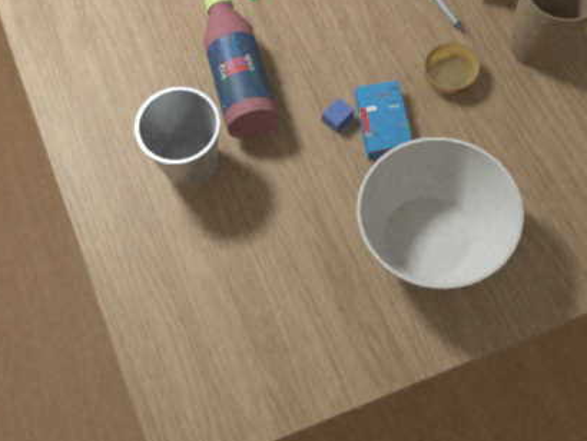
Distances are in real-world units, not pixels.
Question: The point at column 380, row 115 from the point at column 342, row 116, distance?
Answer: 39 mm

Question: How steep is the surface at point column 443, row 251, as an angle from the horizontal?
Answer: 0°

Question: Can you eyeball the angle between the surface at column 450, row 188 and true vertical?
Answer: 27°

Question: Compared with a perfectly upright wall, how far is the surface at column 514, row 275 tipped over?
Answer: 90°

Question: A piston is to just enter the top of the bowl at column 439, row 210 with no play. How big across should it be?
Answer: 145 mm

